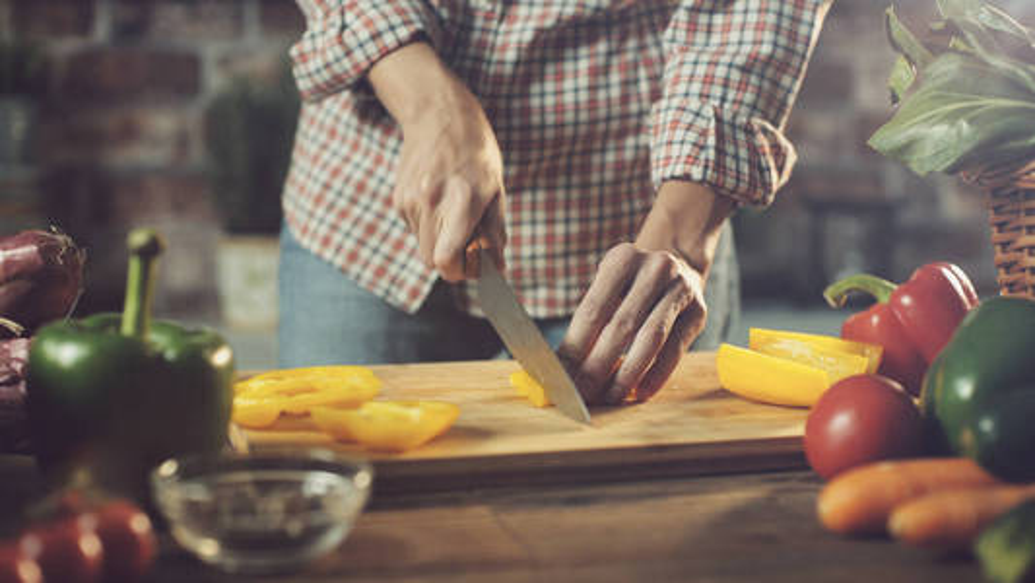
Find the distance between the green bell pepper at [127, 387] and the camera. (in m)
0.738 m.

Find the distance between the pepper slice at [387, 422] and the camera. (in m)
0.845 m.

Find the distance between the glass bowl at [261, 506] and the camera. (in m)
0.707 m.

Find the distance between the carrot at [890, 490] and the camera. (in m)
0.735 m.

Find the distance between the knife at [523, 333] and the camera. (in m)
0.983 m.

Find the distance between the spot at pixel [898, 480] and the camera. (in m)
0.740 m.

